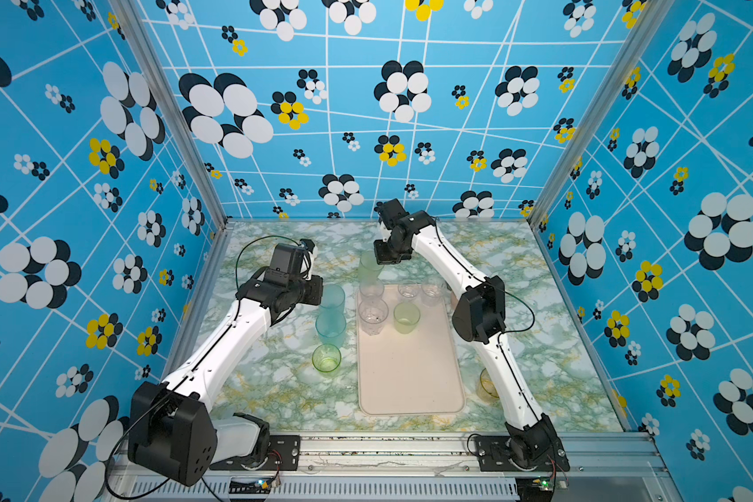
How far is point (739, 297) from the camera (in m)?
0.60
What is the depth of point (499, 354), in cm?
65.8
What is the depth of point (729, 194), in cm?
60.9
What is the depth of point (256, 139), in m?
1.02
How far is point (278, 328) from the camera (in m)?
0.96
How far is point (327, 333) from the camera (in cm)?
94.1
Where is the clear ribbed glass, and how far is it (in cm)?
(408, 290), 100.9 cm
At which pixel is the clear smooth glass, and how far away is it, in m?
(372, 312), 0.957 m
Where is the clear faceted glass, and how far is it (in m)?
(433, 288), 1.009 m
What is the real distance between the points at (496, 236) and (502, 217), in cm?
12.8
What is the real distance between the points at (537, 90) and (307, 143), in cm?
67.3
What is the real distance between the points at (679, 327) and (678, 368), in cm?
9.1
